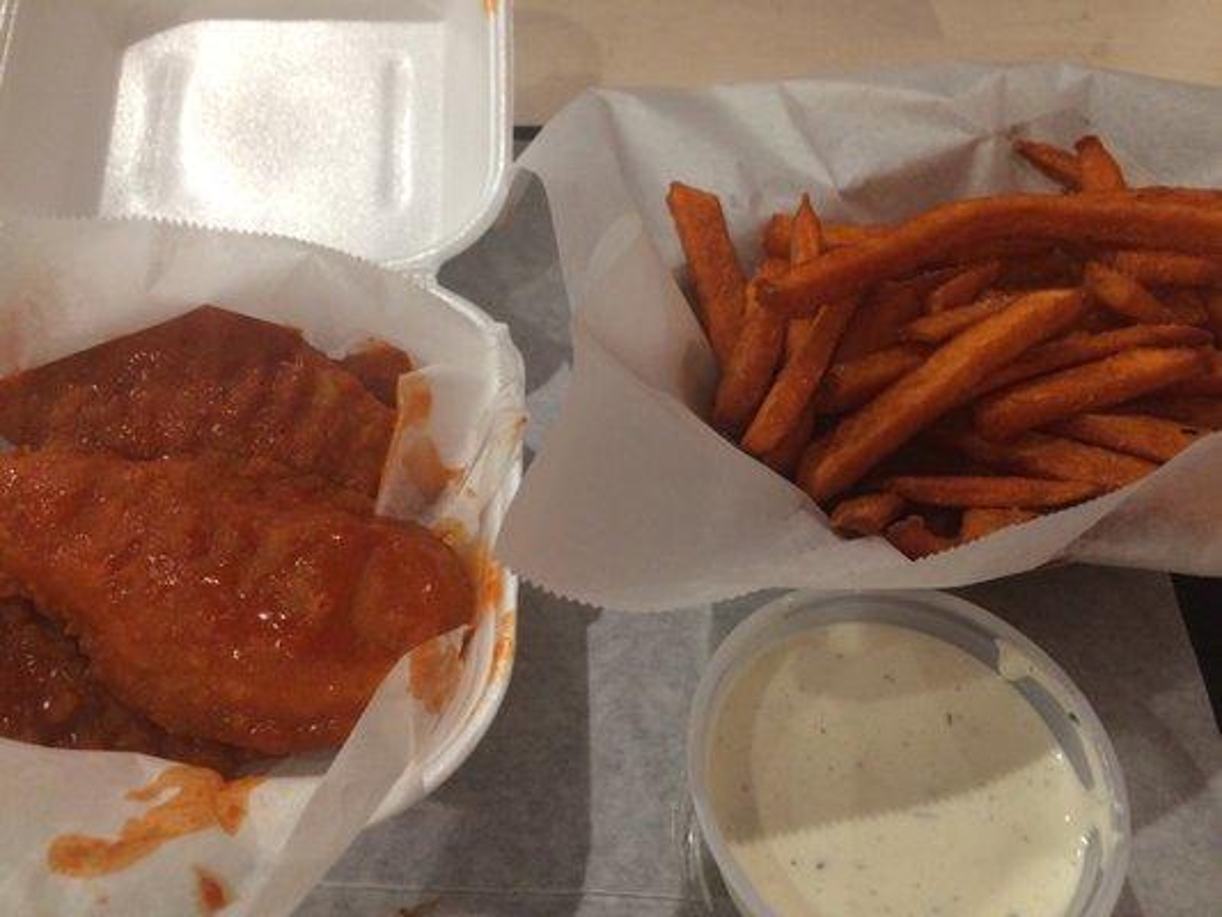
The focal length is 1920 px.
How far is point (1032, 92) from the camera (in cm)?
40.8
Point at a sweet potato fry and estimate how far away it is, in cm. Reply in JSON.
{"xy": [934, 388], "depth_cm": 34.0}
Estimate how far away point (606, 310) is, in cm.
35.9
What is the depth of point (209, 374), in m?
0.371
